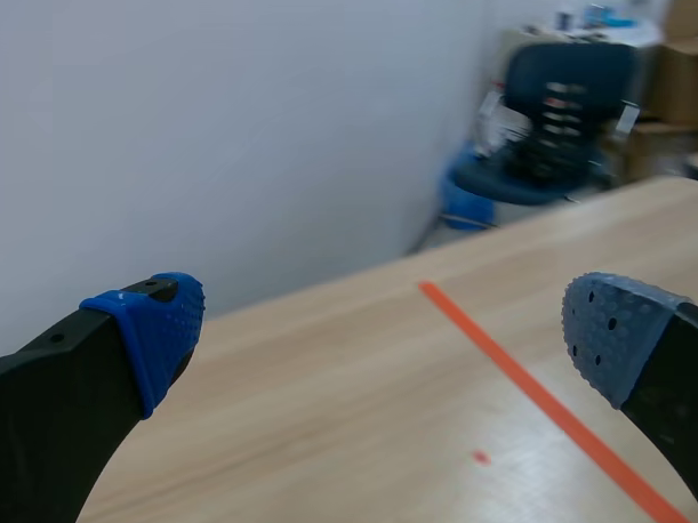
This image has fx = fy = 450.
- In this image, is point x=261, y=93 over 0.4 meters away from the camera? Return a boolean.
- true
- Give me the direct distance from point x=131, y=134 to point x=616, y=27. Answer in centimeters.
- approximately 210.7 centimeters
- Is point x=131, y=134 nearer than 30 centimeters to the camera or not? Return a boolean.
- false
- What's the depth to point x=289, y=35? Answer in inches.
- approximately 39.6 inches
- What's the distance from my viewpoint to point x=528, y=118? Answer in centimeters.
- approximately 162.2 centimeters
